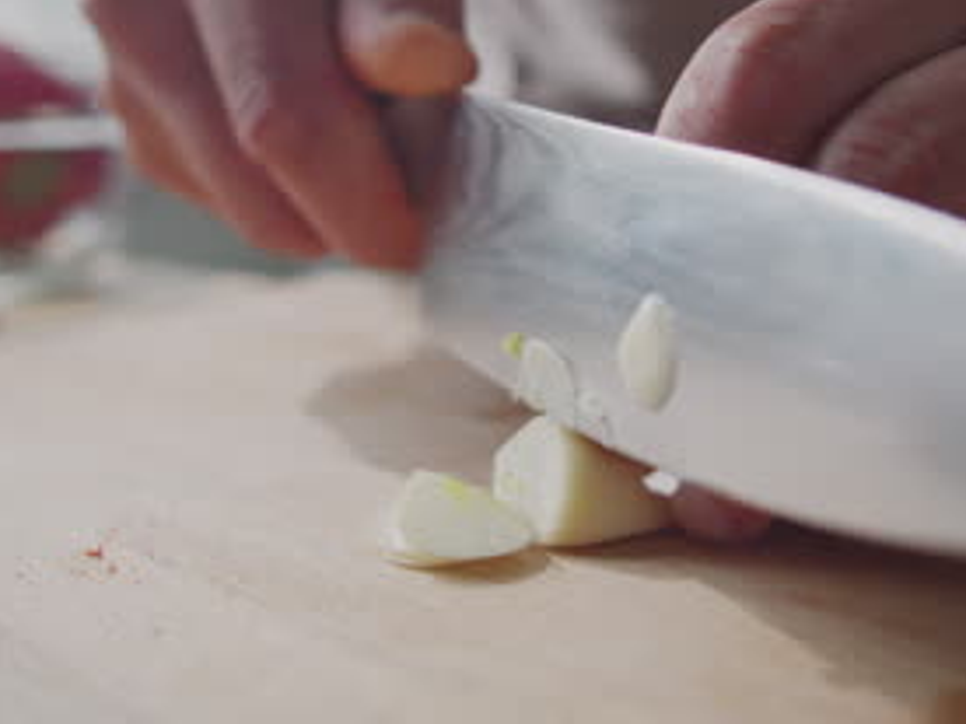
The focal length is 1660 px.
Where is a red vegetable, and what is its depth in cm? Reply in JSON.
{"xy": [15, 176], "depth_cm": 51.3}
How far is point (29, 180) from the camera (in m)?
0.516
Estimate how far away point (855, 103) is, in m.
0.250
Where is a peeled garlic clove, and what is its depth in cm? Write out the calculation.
Pixel: (575, 487)
Endpoints: (498, 452), (663, 526)
Size in the image = √((663 − 498)² + (526 − 452)²) = 181 px
Actual size ≈ 2.9 cm
Distance = focal length × actual size ÷ size in the image = 1660 × 2.9 ÷ 181 = 26.6 cm
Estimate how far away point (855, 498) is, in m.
0.222
